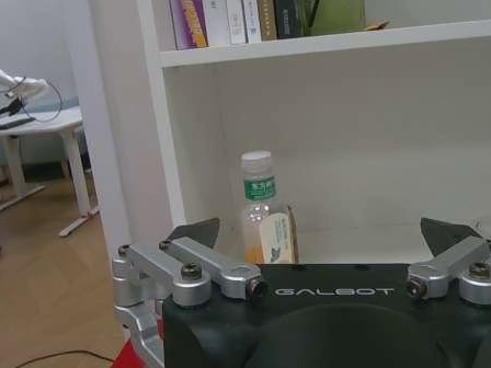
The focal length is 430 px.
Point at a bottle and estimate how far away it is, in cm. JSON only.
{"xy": [266, 219], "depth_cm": 55.1}
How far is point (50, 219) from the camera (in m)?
3.21
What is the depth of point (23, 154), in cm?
428.2
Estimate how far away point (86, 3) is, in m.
0.75
